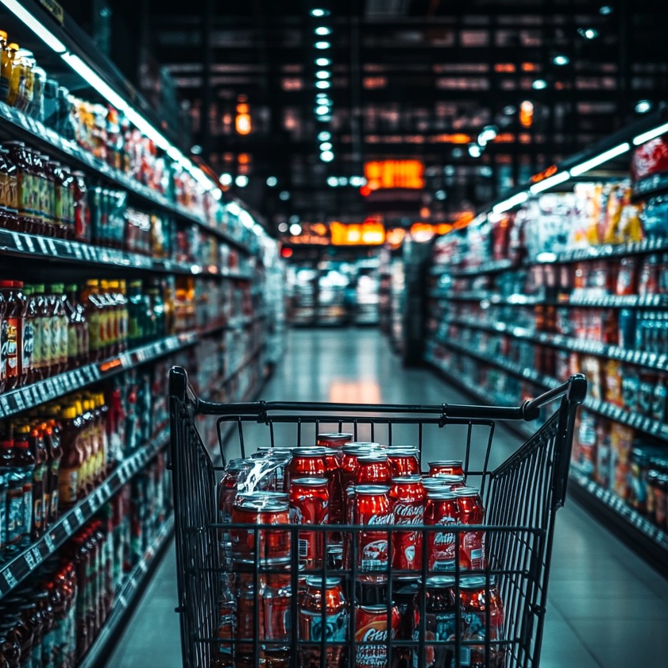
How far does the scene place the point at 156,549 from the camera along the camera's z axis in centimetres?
464

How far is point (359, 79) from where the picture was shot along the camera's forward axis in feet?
52.4

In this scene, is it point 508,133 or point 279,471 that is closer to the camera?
point 279,471

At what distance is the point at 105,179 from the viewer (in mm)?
3876

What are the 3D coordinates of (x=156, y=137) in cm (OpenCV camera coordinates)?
(-88, -98, 496)

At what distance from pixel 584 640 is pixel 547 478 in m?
2.17

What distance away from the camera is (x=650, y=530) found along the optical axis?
4.82m

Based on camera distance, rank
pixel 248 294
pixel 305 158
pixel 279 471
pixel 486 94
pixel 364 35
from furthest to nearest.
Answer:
pixel 305 158 > pixel 486 94 > pixel 364 35 > pixel 248 294 > pixel 279 471

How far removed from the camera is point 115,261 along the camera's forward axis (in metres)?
3.64

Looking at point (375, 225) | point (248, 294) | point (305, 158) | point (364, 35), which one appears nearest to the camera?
point (248, 294)

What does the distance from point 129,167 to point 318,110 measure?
36.4ft

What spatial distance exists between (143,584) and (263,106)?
13207 millimetres

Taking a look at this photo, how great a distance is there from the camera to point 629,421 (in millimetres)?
5158

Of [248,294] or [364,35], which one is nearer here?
[248,294]

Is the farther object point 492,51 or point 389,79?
point 389,79

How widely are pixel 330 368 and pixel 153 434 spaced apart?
37.7ft

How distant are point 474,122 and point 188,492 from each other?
20043 mm

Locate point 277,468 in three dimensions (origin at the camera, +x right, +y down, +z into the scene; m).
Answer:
(-0.12, 0.28, 2.04)

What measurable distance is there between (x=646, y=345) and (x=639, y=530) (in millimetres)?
933

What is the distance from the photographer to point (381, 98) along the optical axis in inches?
732

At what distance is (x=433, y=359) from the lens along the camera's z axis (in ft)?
52.7

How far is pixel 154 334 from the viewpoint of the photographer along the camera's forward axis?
482 cm

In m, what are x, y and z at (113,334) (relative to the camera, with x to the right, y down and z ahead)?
(-0.86, 0.00, 3.84)
